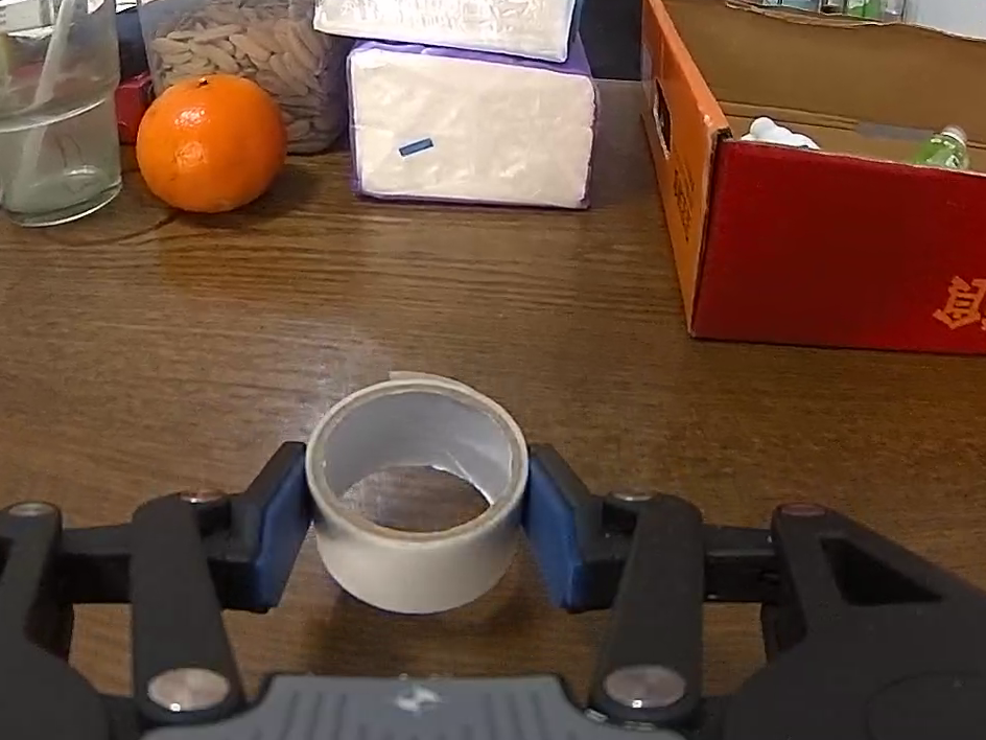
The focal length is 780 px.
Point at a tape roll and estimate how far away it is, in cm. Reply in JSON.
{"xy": [415, 419], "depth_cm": 15.6}
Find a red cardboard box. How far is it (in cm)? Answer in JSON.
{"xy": [850, 245], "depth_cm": 21.1}
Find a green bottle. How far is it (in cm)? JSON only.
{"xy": [948, 149], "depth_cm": 30.1}
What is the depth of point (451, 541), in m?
0.127
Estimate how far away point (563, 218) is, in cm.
31.5
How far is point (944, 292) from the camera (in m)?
0.213
